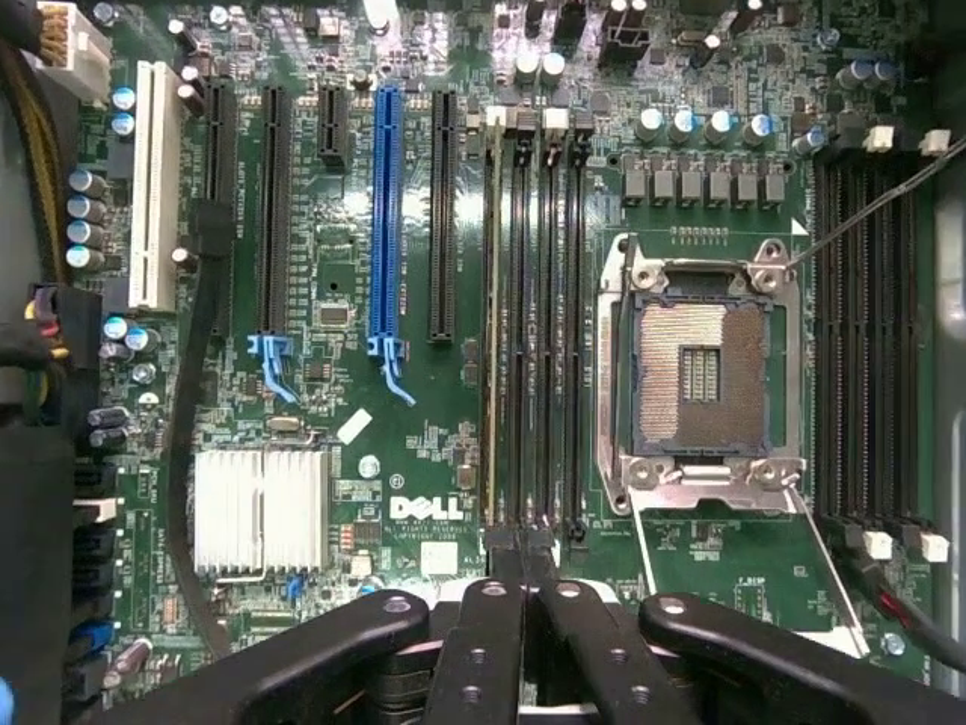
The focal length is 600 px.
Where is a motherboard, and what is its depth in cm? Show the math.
Pixel: (393, 453)
Edge pixels: (100, 352), (928, 339)
Size in the image = sqrt((928 - 100)**2 + (352 - 339)**2) = 828 px
Real size ~ 30.2 cm
Distance = focal length * real size / size in the image = 600 * 30.2 / 828 = 21.9 cm
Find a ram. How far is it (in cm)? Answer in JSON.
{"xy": [492, 302], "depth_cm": 21.7}
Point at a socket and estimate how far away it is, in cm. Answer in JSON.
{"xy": [702, 370], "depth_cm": 21.9}
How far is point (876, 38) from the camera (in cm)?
22.7
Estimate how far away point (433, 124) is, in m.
0.216
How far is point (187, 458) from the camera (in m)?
0.213
